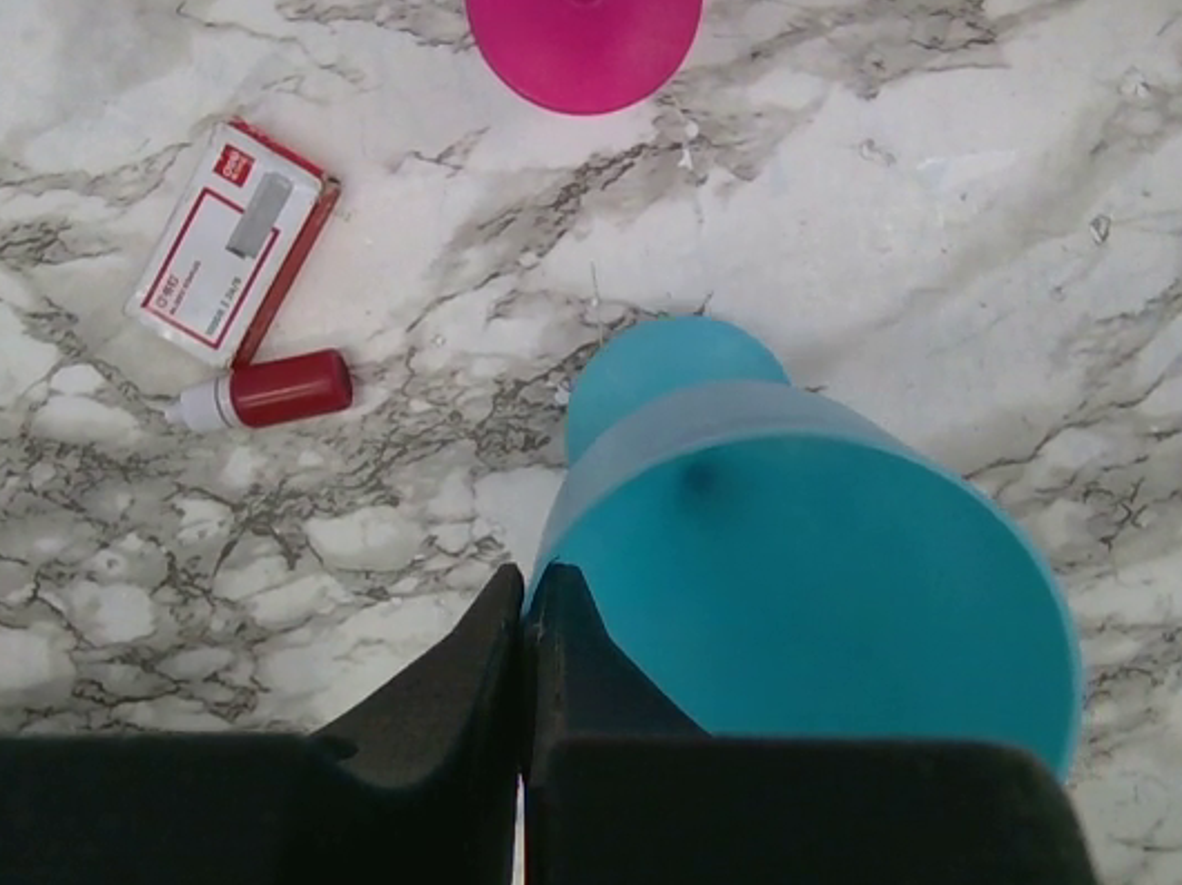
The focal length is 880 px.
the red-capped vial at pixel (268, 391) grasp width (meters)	0.020
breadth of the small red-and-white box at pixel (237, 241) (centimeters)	4.1
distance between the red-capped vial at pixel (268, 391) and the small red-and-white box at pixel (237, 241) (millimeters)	47
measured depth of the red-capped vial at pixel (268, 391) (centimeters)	27.4
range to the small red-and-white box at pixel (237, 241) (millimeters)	269
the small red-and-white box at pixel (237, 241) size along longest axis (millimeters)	69
